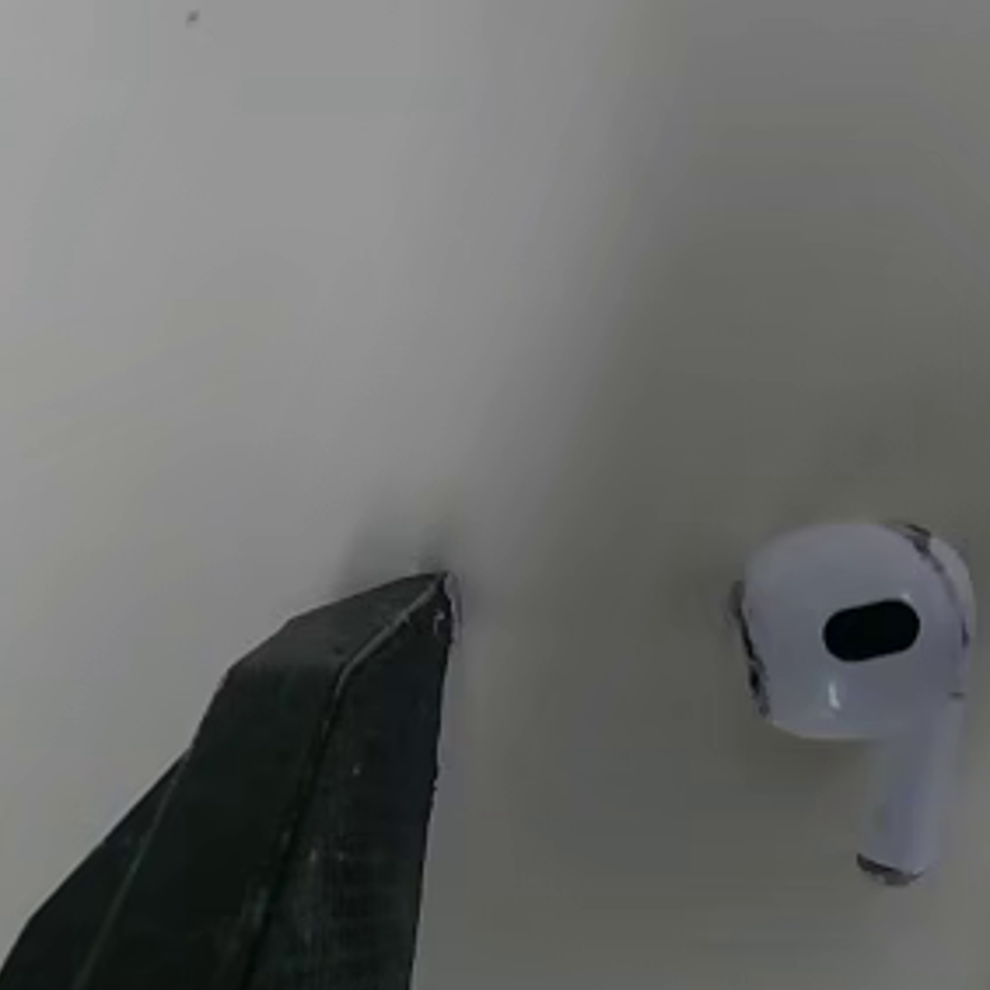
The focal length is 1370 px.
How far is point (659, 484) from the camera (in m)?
0.101
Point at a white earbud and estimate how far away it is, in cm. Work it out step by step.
Position in the image: (858, 666)
Opposite edges: (757, 703), (960, 703)
Span in pixels = 960 - 757 = 203 px
Real span ≈ 1.6 cm
Distance = focal length * real span / span in pixels = 1370 * 1.6 / 203 = 10.8 cm
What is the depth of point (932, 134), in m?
0.095
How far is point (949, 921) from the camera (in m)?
0.114
